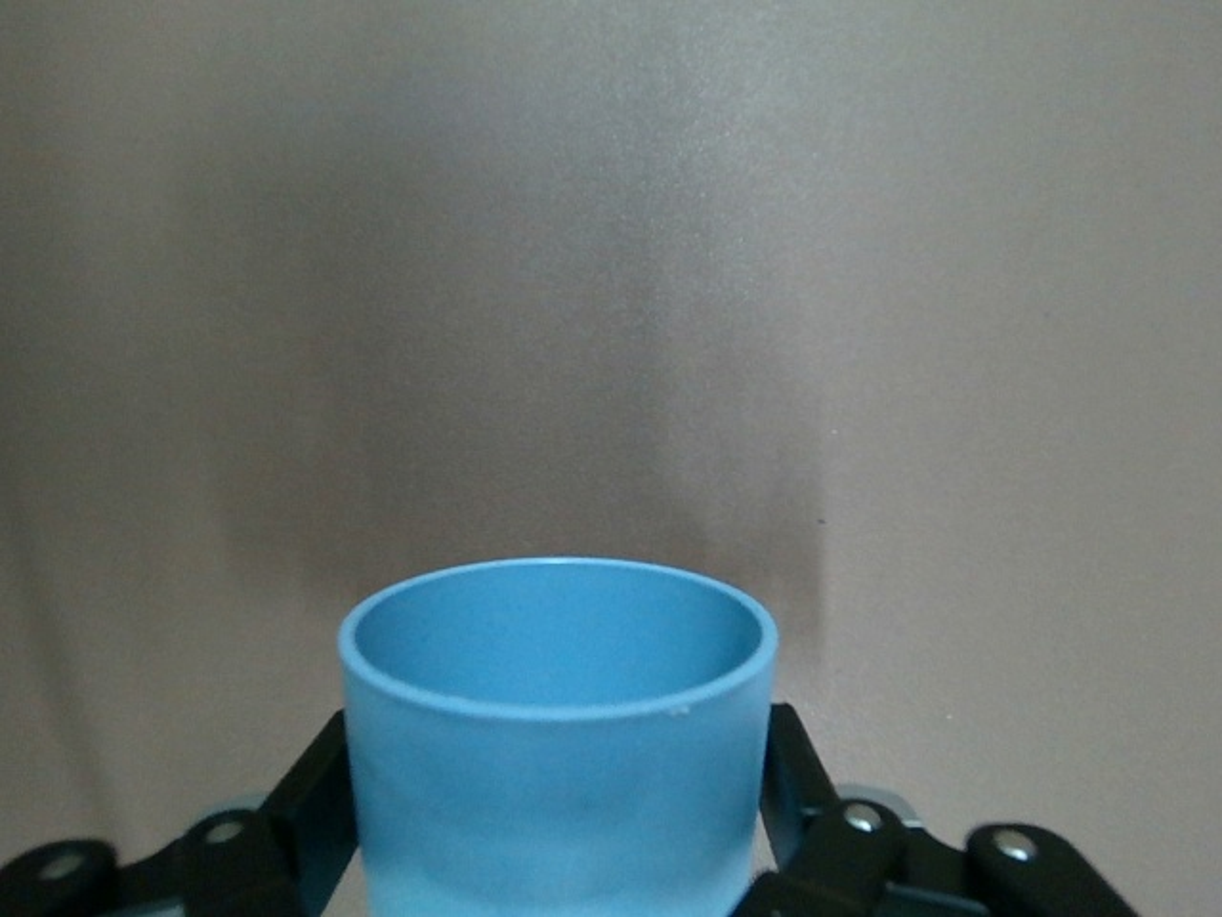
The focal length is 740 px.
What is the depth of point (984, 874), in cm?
9.7
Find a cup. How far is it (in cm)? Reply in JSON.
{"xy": [558, 715], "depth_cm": 10.9}
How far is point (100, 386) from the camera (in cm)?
19.4
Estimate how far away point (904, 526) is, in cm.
19.4
